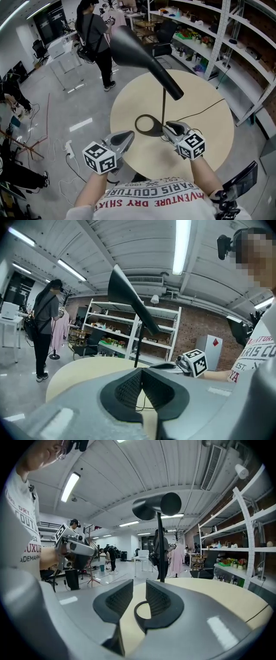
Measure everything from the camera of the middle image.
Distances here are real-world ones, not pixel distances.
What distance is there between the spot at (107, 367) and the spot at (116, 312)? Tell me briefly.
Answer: About 2.43 m.
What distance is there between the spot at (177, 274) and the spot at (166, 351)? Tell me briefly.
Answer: About 2.00 m.
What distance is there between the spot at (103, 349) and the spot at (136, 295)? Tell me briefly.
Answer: About 2.60 m.
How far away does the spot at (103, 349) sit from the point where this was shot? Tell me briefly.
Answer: 2.41 m from the camera.
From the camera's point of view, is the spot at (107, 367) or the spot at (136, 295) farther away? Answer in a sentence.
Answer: The more distant is the spot at (107, 367).
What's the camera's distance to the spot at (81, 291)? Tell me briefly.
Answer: Roughly 3.69 m from the viewpoint.
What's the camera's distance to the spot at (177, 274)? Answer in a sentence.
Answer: The camera is 1.16 m from the spot at (177, 274).
